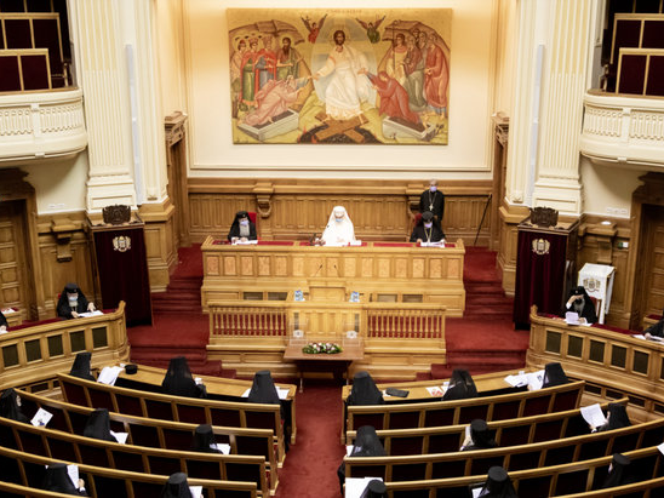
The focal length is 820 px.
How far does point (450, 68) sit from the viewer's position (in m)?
16.9

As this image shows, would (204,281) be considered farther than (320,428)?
Yes

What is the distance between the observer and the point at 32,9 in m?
15.0

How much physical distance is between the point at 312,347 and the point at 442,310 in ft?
7.00

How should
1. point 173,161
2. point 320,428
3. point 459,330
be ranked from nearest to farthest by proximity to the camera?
point 320,428 → point 459,330 → point 173,161

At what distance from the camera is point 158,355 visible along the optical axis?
13.5 m

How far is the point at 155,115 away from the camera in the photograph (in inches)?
594

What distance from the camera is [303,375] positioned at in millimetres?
12790

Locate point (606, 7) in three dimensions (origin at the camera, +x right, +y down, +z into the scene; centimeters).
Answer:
(470, -413, 1390)

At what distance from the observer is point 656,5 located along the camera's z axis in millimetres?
14221

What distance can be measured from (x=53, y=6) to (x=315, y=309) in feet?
25.1

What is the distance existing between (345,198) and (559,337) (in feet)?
21.4

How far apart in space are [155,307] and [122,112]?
355 centimetres

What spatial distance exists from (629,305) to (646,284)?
1.62 feet

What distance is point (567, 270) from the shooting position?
13.6m

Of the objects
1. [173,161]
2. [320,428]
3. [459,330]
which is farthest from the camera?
[173,161]

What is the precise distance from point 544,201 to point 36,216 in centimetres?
890

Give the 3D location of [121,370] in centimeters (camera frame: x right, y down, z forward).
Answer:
(-298, 172, 1162)

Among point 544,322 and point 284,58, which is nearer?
point 544,322

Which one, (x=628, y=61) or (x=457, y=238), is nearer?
(x=628, y=61)

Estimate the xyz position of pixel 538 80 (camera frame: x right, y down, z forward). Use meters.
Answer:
(3.52, -2.87, 13.84)

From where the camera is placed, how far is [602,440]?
946 centimetres

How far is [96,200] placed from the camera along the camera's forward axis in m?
14.6
